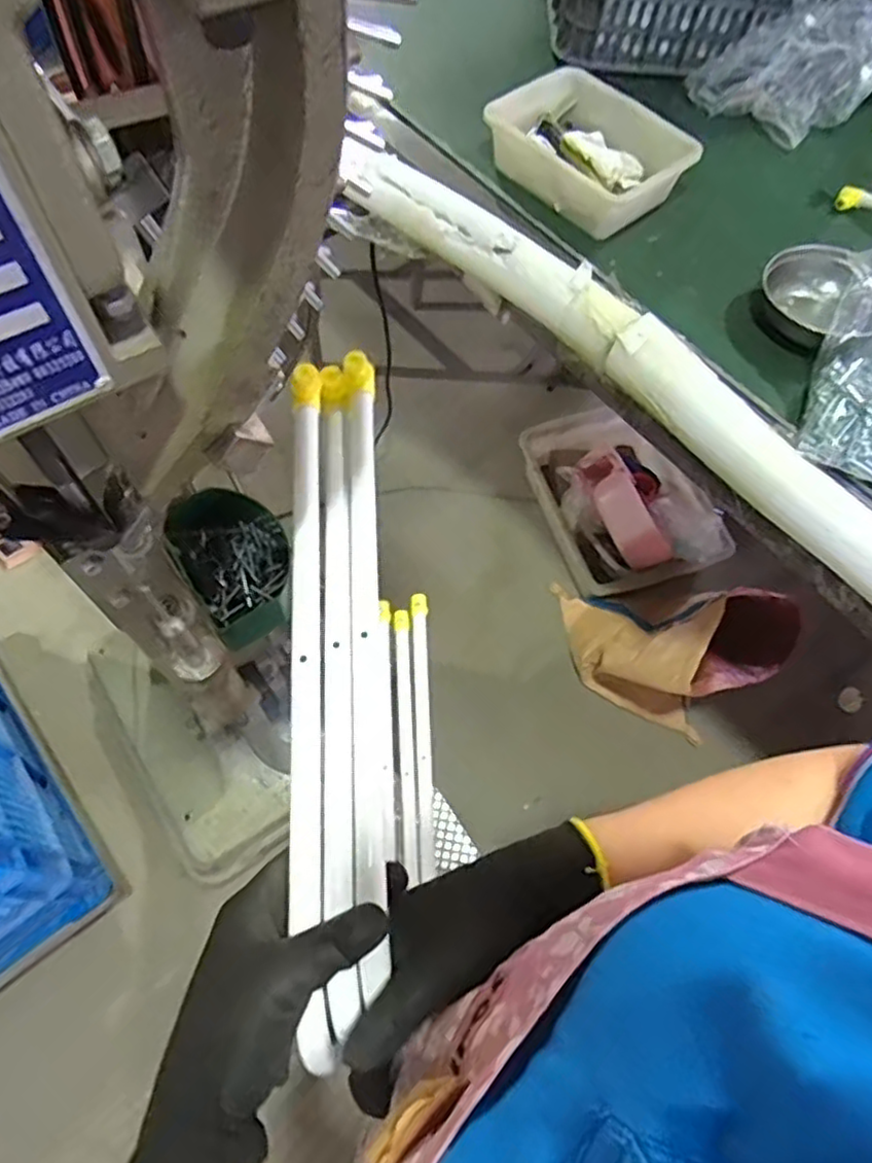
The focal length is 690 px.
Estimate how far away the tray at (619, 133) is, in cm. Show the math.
Opposite edges: (506, 93), (664, 202)
True size ≈ 25.0 cm
Apparent size = √((664 − 506)² + (202 − 93)²) = 192 px
Depth = focal length × true size / apparent size = 690 × 25.0 / 192 = 89.8 cm
